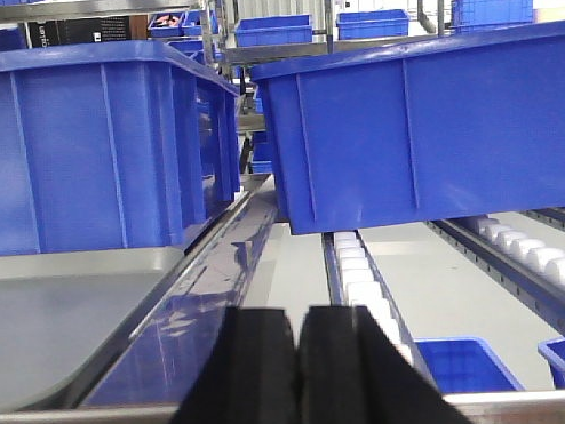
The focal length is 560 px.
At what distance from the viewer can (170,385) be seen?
8.16 inches

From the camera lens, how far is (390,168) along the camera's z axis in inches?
21.62

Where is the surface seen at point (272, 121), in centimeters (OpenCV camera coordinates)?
(-1.0, -9.0, 55.7)

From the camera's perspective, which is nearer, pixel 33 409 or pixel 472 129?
pixel 33 409

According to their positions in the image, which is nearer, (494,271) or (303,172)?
(494,271)

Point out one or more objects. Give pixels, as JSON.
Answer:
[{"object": "grey tray", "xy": [17, 325]}]

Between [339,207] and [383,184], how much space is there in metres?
0.049

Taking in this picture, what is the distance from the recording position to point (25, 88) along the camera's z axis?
1.346 ft

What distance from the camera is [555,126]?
0.528 m

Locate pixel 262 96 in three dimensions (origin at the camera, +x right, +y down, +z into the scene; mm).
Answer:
(-20, -114, 552)

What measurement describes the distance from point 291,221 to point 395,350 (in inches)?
18.46

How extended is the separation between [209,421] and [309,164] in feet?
1.574

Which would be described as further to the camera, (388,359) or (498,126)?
(498,126)

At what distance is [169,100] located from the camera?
17.35 inches

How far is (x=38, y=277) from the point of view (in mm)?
430

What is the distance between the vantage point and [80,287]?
39.3cm

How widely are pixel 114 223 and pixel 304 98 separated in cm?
21.8

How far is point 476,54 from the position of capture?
51.8cm
